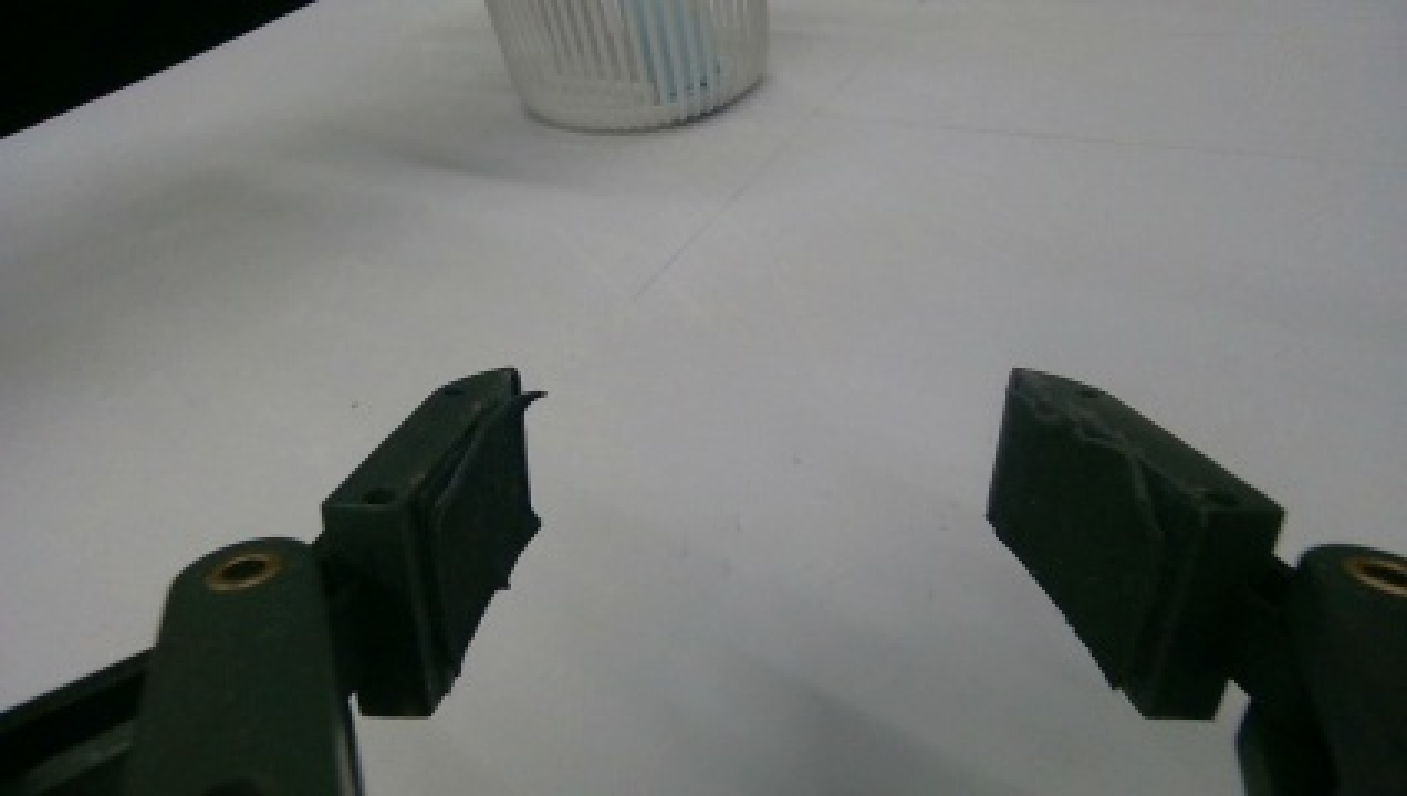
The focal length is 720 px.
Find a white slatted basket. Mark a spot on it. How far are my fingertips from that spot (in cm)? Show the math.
Where the fingertips would meet: at (759, 439), depth: about 11.2 cm
White slatted basket: at (622, 64), depth: about 29.2 cm
Ahead = object depth - fingertip depth = 29.2 - 11.2 = 18.0 cm
Right of the fingertips: about -4.1 cm
Down from the fingertips: about -14.2 cm
Straight-line distance = sqrt(ahead^2 + right^2 + down^2) = sqrt(18.0^2 + (-4.1)^2 + (-14.2)^2) = 23.3 cm
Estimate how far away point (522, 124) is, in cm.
34.4
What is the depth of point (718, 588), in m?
0.15
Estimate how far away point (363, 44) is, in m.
0.48
